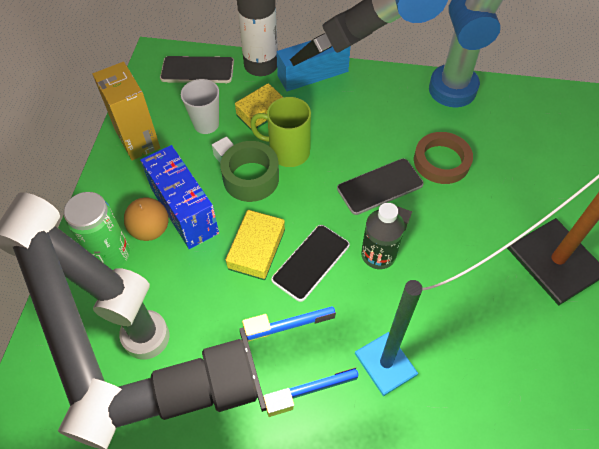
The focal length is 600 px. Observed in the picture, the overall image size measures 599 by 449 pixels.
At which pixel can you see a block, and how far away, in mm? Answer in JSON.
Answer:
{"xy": [310, 68], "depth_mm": 1244}

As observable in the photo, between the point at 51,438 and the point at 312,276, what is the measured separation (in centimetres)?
48.2

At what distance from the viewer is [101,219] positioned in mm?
933

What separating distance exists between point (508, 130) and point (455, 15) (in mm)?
261

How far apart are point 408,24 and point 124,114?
4.958ft

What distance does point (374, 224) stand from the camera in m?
0.962

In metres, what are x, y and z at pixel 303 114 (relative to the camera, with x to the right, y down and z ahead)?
(0.008, -0.209, 1.133)

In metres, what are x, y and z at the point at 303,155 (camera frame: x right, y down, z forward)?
(0.008, -0.133, 1.150)

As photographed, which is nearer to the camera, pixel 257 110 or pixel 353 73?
pixel 257 110

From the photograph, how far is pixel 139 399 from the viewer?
662 mm

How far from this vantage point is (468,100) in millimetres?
1231

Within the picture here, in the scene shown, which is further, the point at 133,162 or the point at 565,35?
the point at 565,35

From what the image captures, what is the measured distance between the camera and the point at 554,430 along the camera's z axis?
901 millimetres

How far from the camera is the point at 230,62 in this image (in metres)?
1.306

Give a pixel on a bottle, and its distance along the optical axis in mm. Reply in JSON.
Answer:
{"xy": [382, 237], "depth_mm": 961}

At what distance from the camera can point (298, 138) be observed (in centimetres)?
109.8

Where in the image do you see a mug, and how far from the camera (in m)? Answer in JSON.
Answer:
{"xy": [285, 140], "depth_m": 1.097}

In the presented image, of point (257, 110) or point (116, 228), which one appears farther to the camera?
point (257, 110)

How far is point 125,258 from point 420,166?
1.878ft

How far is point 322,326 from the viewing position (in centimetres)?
99.0
